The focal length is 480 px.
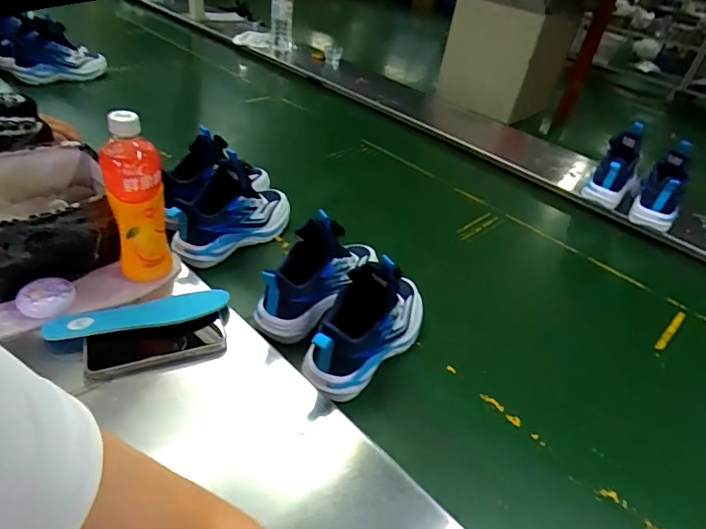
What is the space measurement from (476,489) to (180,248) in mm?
501

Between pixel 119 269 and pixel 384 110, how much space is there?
0.767 m

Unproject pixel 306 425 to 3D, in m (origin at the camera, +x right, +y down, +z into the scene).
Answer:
(-0.061, 0.208, 0.616)

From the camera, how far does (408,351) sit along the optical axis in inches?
25.57

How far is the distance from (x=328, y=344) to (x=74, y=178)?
0.458 metres

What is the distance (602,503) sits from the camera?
51.1 cm

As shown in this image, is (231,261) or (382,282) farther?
(231,261)

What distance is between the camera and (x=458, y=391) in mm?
609

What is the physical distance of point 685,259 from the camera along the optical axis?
3.056 feet

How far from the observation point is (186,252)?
2.267ft

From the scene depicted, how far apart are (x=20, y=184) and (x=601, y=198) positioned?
999mm

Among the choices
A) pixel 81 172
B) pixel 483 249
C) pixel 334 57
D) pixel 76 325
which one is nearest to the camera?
pixel 76 325

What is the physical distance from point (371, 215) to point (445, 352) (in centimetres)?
44.6

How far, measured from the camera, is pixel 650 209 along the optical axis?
0.912 meters

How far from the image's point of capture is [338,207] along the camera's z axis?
100.7 cm

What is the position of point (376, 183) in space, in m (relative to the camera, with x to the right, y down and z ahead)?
(0.048, -0.163, 0.961)

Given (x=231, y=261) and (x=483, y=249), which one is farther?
(x=483, y=249)

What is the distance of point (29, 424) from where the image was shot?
0.672 feet

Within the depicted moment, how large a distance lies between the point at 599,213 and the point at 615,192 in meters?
0.053

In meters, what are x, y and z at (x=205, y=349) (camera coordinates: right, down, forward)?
(-0.172, 0.099, 0.554)

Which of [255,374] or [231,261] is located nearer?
[255,374]

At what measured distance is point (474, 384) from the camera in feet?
2.033

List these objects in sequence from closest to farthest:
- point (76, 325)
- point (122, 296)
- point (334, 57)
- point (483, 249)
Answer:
point (76, 325) → point (122, 296) → point (483, 249) → point (334, 57)
